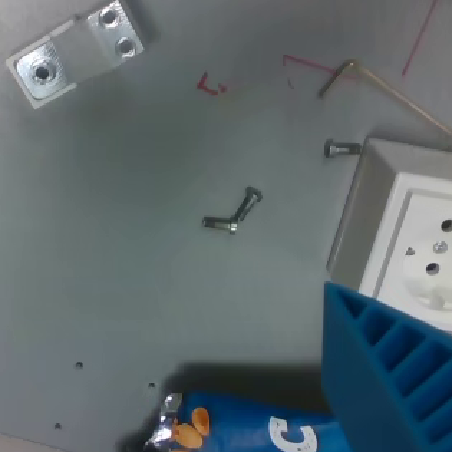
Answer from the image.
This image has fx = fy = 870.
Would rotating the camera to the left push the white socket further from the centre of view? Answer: yes
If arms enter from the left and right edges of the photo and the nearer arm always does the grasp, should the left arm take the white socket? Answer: no
